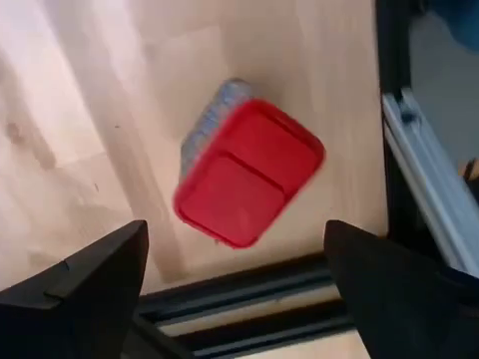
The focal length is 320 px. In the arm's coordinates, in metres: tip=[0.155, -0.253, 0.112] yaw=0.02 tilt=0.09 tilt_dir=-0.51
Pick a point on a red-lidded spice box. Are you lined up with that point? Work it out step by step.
Red-lidded spice box: pixel (247, 175)
Where the gripper would land: (221, 193)
Offset right in the picture ~ 0.011 m
Offset up in the picture ~ 0.009 m
Picture right, in the arm's axes = (cos(yaw), sin(yaw)) = (cos(0.02), sin(0.02)) = (1.000, 0.020)
Picture up, in the arm's axes = (-sin(yaw), cos(yaw)) = (-0.020, 1.000)
Move = offset right * picture right + offset up * picture up = 0.011 * (1.000, 0.020) + 0.009 * (-0.020, 1.000) = (0.011, 0.009) m
New position = tip + move = (0.155, -0.253) + (0.011, 0.009) = (0.166, -0.244) m
Length of the move = sqrt(0.011**2 + 0.009**2) = 0.014 m
Lined up (within 0.02 m)? 0.014 < 0.02, so yes
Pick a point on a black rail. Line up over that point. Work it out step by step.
Black rail: pixel (396, 204)
Where the gripper would land: (221, 193)
Offset right in the picture ~ 0.141 m
Offset up in the picture ~ -0.048 m
Picture right, in the arm's axes = (cos(yaw), sin(yaw)) = (cos(0.02), sin(0.02)) = (1.000, 0.020)
Picture up, in the arm's axes = (-sin(yaw), cos(yaw)) = (-0.020, 1.000)
Move = offset right * picture right + offset up * picture up = 0.141 * (1.000, 0.020) + (-0.048) * (-0.020, 1.000) = (0.142, -0.045) m
New position = tip + move = (0.155, -0.253) + (0.142, -0.045) = (0.297, -0.298) m
Length of the move = sqrt(0.142**2 + (-0.045)**2) = 0.149 m
Lined up already (within 0.02 m)? 0.149 >= 0.02, so no
